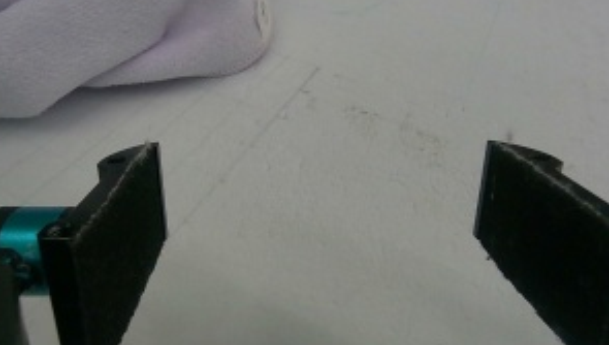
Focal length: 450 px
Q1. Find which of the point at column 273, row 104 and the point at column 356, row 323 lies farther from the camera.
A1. the point at column 273, row 104

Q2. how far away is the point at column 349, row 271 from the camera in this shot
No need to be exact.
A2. 16 centimeters

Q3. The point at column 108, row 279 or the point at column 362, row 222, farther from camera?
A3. the point at column 362, row 222

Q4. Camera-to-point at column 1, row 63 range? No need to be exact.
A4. 17 centimeters

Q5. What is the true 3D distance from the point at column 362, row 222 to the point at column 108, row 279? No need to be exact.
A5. 11 centimeters

